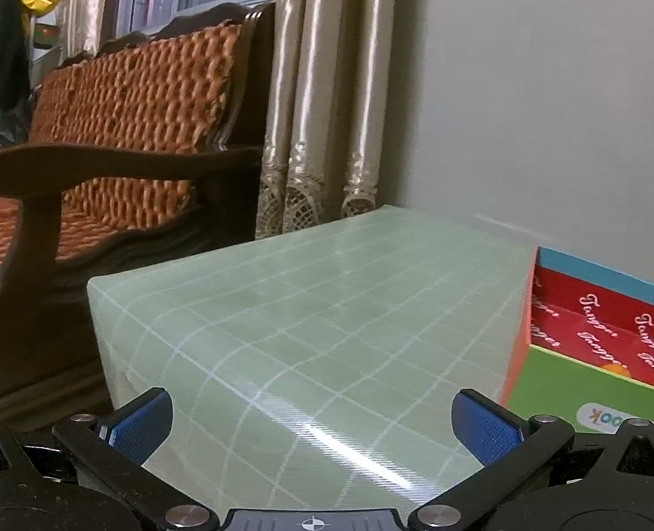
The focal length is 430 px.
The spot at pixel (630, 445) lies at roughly 74 mm from the camera.
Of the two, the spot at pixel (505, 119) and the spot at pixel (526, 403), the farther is the spot at pixel (505, 119).
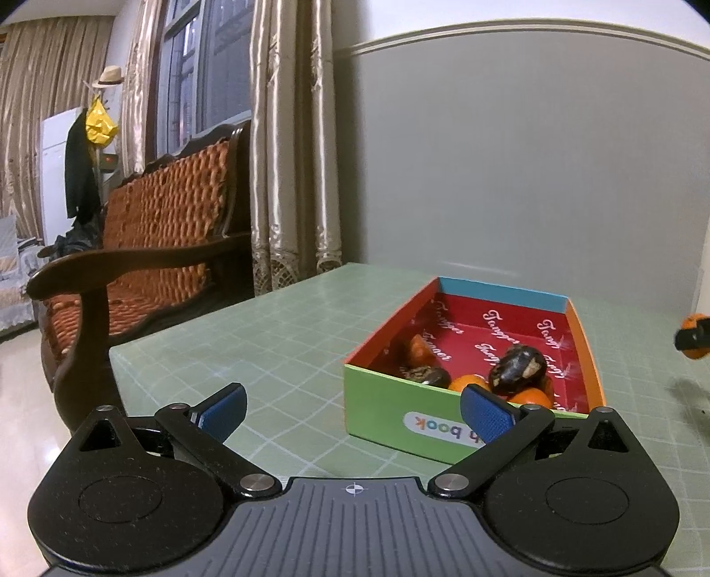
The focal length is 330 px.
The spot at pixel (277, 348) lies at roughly 349 mm from the camera.
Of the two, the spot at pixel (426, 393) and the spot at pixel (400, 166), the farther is the spot at pixel (400, 166).
